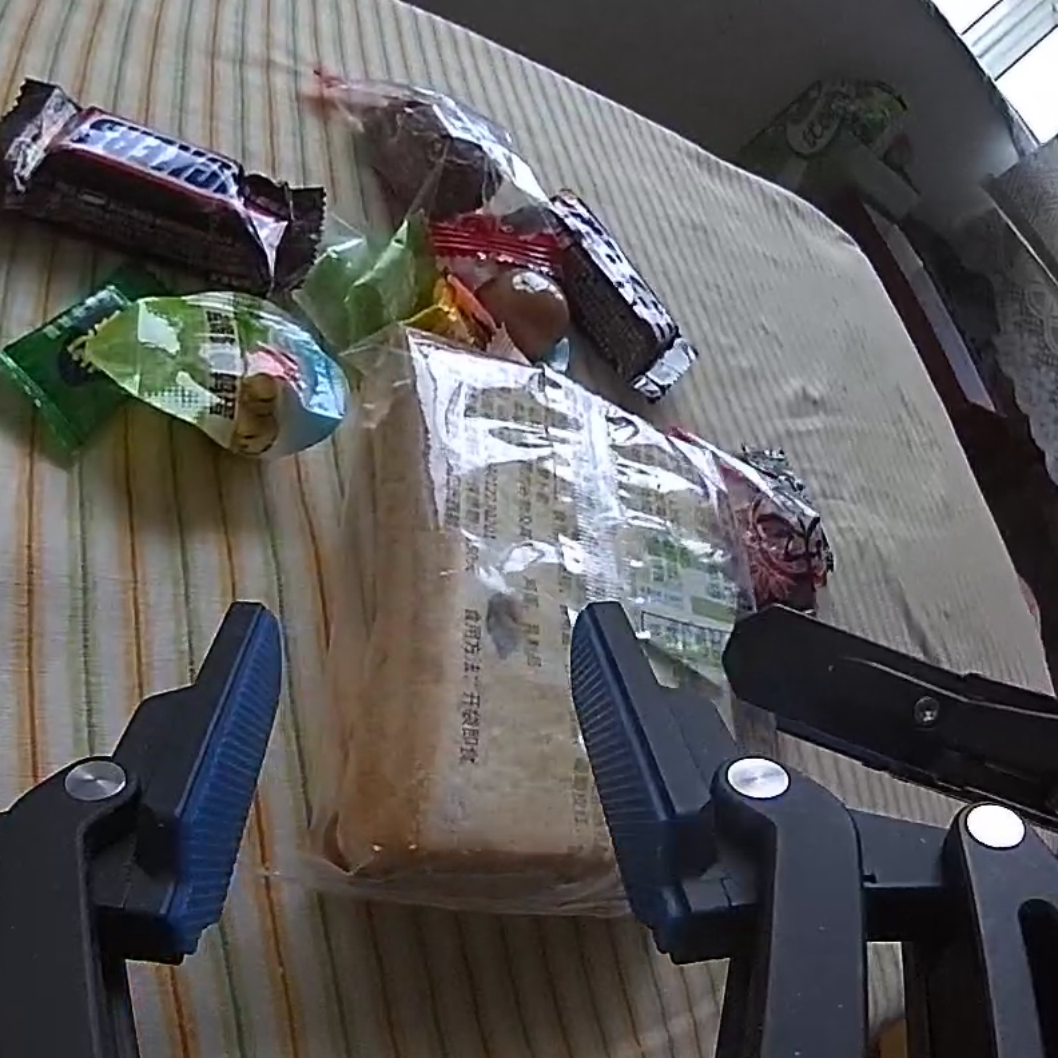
Q1. Is the width of the green-and-blue jelly packet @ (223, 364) over 10 cm? Answer yes or no.
A1. no

Q2. Horizontally speaking, does the green-and-blue jelly packet need to move left or right to be in the middle of the image?
A2. right

Q3. Reply with right or left: which side of the green-and-blue jelly packet is the bagged bread loaf on in the image?
A3. right

